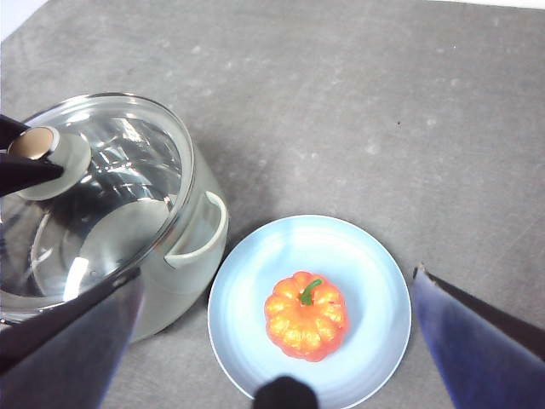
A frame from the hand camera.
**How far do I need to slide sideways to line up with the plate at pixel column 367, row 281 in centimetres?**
9.3 cm to the right

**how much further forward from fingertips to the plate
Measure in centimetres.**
23.1 cm

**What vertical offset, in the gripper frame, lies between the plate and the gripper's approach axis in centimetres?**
15.1 cm down

